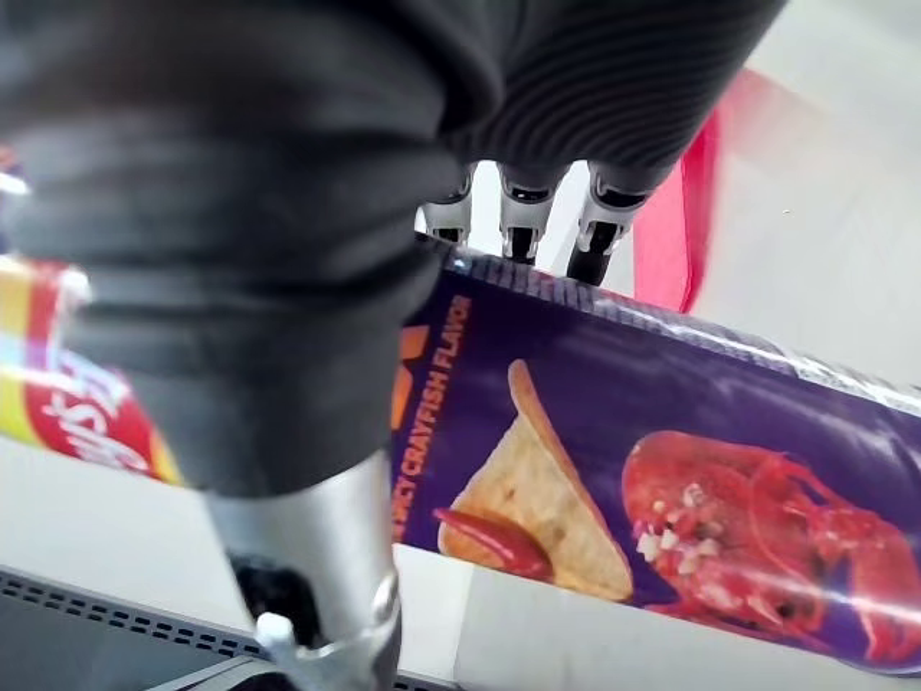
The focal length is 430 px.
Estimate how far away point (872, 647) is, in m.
0.078
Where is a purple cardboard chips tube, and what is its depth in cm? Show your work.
Position in the image: (599, 445)
Endpoints: (632, 605), (711, 325)
Span in pixels = sqrt((711 - 632)^2 + (605 - 325)^2) = 291 px
Actual span ≈ 5.5 cm
Depth = focal length * actual span / span in pixels = 430 * 5.5 / 291 = 8.1 cm
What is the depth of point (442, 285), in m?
0.076
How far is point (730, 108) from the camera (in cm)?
24.6
